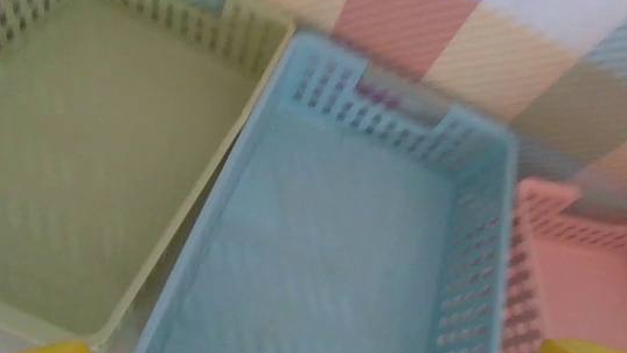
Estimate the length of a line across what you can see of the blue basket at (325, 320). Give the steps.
True size ≈ 21.0 cm
Edges: (203, 210), (497, 352)
Size in pixels = √((497 − 203)² + (352 − 210)²) = 326 px
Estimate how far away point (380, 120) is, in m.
0.42
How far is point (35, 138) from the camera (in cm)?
35.2
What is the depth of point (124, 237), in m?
0.34
